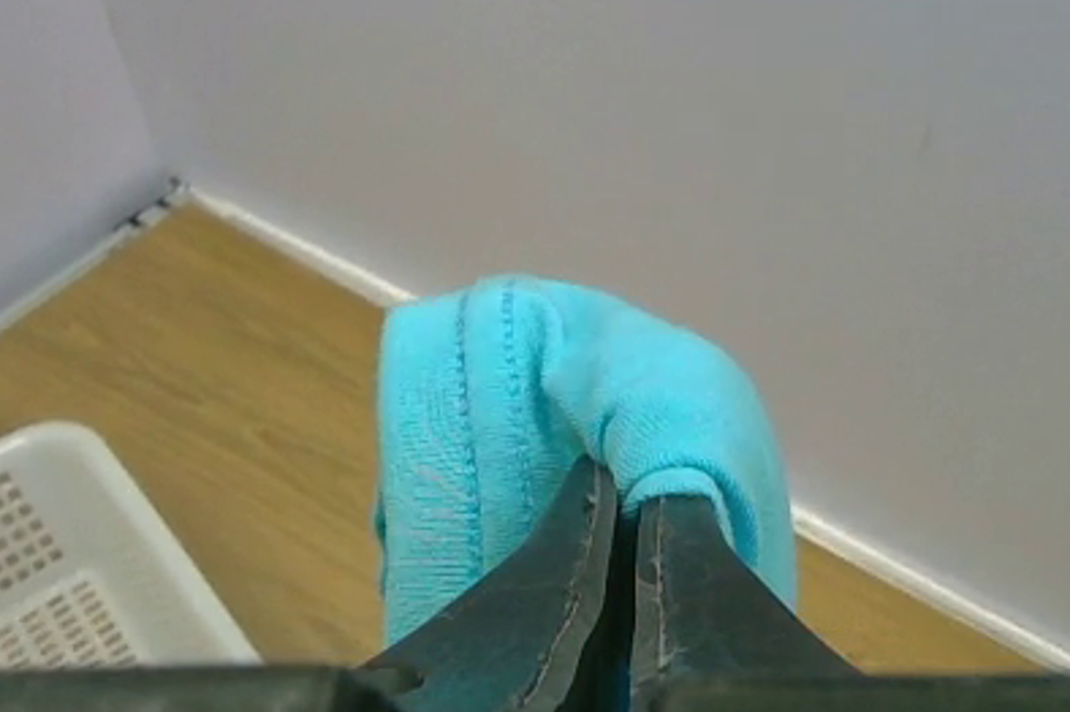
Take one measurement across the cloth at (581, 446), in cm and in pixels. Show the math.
True size ≈ 5.2 cm
Edge pixels: (384, 464), (771, 430)
Size in the image = √((771 − 384)² + (464 − 430)²) = 388 px
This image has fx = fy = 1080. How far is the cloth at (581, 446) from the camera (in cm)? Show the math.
Depth = focal length × true size ÷ size in the image = 1080 × 5.2 ÷ 388 = 14.5 cm
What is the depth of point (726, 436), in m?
0.136
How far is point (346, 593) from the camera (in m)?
0.694
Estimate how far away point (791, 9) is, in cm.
52.2
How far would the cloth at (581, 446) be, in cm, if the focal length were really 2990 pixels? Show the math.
Depth = focal length × true size ÷ size in the image = 2990 × 5.2 ÷ 388 = 40.1 cm
